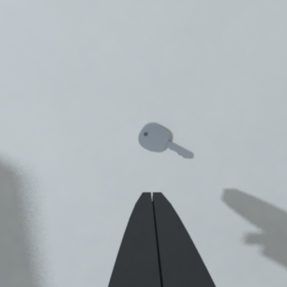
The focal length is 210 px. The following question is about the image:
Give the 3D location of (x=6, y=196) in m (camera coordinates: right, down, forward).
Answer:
(-0.138, 0.054, 0.213)

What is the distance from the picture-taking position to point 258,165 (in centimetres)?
20.1

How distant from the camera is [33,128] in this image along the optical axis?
0.604 ft

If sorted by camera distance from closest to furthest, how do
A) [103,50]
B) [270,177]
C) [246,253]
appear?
[103,50] → [270,177] → [246,253]

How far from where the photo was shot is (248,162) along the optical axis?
0.200 metres

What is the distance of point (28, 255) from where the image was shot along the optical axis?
24.6 centimetres

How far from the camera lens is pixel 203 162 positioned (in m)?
0.199

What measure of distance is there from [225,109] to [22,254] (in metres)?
0.270

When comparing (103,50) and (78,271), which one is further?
(78,271)

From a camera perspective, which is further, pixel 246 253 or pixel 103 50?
pixel 246 253

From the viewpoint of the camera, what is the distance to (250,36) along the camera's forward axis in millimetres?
157

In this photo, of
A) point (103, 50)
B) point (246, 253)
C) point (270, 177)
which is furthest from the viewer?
point (246, 253)

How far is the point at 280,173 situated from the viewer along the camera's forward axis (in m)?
0.205

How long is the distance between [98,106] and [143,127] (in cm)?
4.1

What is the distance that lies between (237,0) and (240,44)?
0.094ft

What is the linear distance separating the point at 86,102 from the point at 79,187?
0.085m

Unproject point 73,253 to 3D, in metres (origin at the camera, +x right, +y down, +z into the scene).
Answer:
(-0.081, 0.127, 0.246)

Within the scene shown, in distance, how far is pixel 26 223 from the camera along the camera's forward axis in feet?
0.744

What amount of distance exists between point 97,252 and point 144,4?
24.8 centimetres

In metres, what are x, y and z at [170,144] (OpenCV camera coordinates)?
(0.024, 0.001, 0.188)

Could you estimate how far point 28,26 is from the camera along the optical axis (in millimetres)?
153

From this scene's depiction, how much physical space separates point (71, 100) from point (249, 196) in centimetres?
19.2
